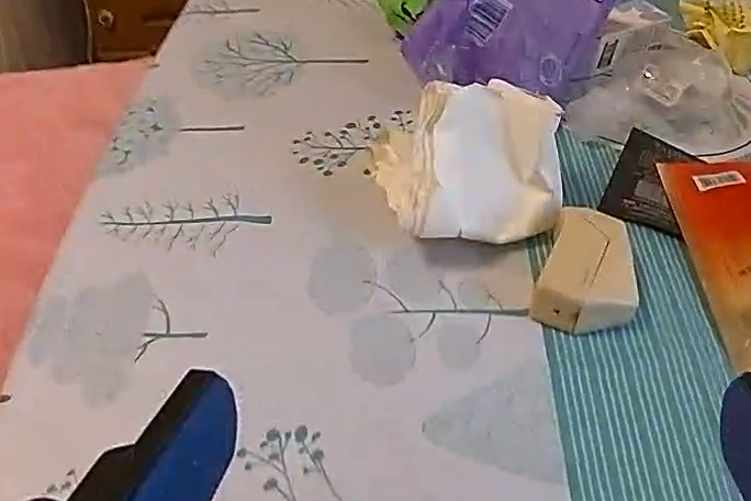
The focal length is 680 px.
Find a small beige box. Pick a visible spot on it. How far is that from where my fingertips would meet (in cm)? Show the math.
Where the fingertips would meet: pixel (469, 376), depth: about 13.1 cm
Small beige box: pixel (582, 276), depth: about 29.8 cm
Ahead = object depth - fingertip depth = 29.8 - 13.1 = 16.7 cm
Right of the fingertips: about 5.0 cm
Down from the fingertips: about -0.1 cm
Distance = sqrt(ahead^2 + right^2 + down^2) = sqrt(16.7^2 + 5.0^2 + (-0.1)^2) = 17.4 cm
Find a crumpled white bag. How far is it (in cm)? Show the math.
Position in the image: (483, 171)
Opposite edges: (367, 166), (559, 161)
Apparent span = sqrt((559 - 367)^2 + (166 - 161)^2) = 192 px
Real span: about 9.6 cm
Distance from the camera = focal length * real span / apparent span = 680 * 9.6 / 192 = 34.0 cm
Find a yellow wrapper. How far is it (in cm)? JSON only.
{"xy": [719, 23], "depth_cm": 50.8}
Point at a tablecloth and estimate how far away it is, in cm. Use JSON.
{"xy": [277, 292], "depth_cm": 30.4}
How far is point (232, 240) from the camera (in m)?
0.326
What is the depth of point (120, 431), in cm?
23.8
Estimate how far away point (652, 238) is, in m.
0.357
